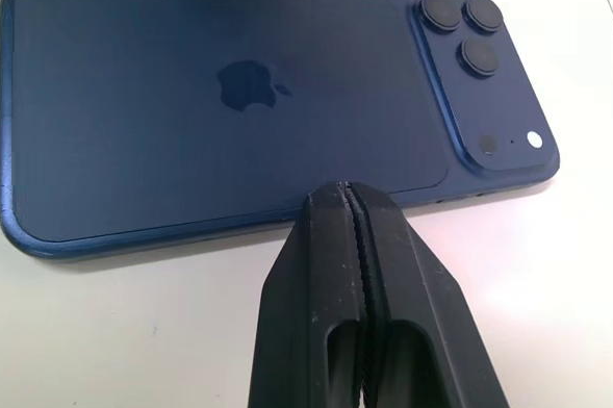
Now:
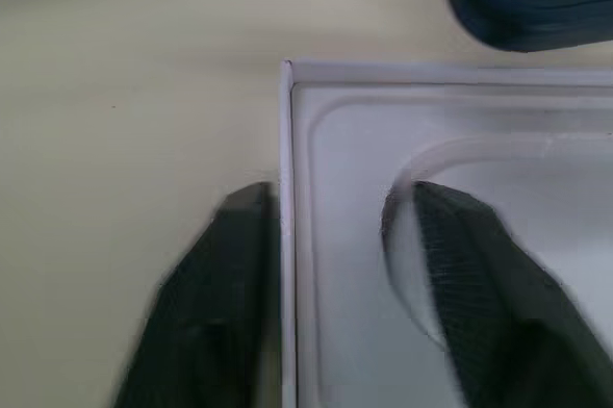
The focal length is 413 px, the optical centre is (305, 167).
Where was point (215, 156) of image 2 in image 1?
out of view
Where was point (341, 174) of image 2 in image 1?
out of view
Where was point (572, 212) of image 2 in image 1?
out of view
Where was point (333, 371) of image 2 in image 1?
out of view
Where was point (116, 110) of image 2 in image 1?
out of view
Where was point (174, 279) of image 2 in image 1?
on the gripper
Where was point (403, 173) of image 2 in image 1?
out of view
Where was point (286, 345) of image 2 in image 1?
out of view
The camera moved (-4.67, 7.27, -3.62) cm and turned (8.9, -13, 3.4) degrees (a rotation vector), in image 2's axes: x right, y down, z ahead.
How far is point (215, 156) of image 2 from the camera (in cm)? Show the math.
In image 1: out of view, so can't triangulate
Depth ≈ 11.5 cm
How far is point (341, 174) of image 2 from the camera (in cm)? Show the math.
In image 1: out of view, so can't triangulate
Depth ≈ 10.1 cm
